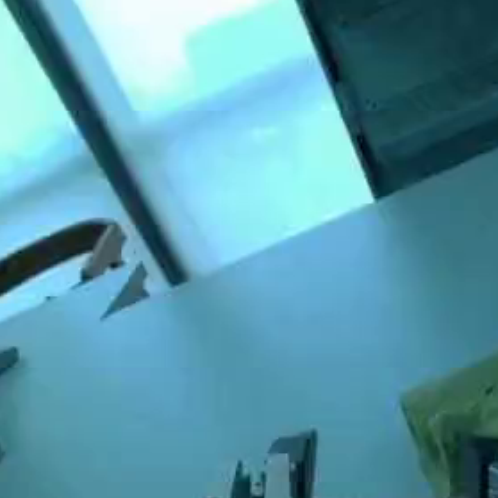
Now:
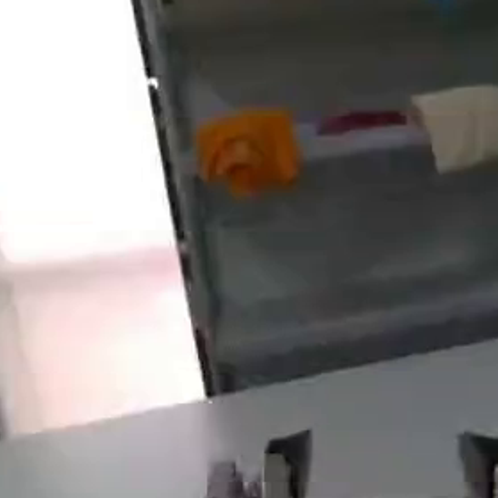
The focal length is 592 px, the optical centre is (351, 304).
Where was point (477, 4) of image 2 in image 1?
out of view
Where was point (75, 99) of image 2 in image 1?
out of view
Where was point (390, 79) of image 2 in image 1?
out of view
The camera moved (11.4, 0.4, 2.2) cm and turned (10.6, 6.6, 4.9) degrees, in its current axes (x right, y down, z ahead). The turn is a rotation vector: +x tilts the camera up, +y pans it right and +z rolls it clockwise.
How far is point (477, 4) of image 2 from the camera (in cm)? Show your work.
Match in image 1: out of view, so can't triangulate
Depth by eye ≈ 144.8 cm
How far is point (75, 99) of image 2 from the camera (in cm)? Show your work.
Match in image 1: out of view, so can't triangulate
Depth by eye ≈ 156.4 cm
